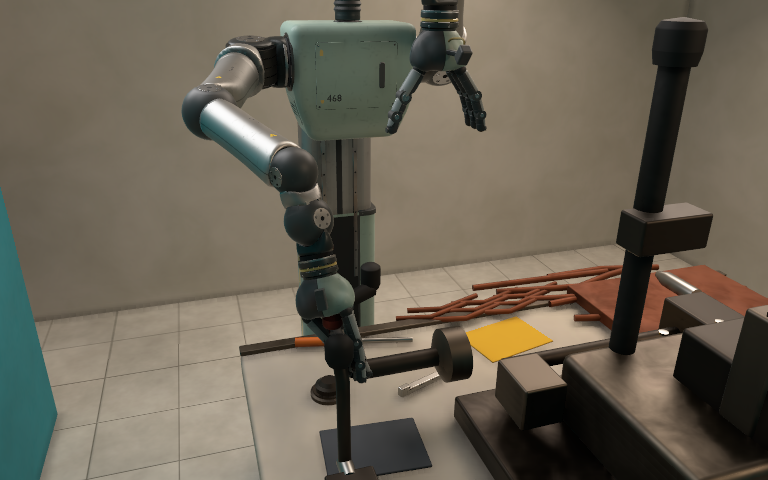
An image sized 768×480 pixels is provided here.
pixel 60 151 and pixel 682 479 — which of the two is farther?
pixel 60 151

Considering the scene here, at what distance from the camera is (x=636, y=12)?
3.356 m

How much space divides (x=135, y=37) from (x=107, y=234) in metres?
0.942

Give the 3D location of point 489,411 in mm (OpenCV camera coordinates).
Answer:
(192, 312, 1098)

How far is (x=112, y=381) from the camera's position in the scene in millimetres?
2543

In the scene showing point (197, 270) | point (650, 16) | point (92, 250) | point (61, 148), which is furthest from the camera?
point (650, 16)

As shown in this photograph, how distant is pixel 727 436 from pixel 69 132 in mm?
2769

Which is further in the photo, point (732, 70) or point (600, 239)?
point (600, 239)

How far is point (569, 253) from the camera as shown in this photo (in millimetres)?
3793

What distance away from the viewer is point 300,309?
0.919 m

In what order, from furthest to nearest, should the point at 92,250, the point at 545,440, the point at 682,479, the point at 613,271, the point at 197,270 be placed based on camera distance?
the point at 197,270 > the point at 92,250 > the point at 613,271 > the point at 545,440 > the point at 682,479

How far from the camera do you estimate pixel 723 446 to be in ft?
2.730

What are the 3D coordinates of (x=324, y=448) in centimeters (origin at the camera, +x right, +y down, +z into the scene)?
(-10.6, 37.0, 107.1)

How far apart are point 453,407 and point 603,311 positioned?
1.683 feet

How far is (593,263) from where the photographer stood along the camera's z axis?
3658 millimetres

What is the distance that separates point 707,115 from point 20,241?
11.954 feet

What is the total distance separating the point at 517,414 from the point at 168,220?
2.405 m

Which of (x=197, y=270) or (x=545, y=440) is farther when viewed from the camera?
(x=197, y=270)

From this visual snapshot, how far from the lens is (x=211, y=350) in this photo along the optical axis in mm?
2763

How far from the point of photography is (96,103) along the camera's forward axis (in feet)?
8.878

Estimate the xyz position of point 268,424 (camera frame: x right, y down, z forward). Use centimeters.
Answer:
(-21.8, 34.7, 113.7)

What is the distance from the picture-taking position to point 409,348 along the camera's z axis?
137.8cm

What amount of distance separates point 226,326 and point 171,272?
436 millimetres
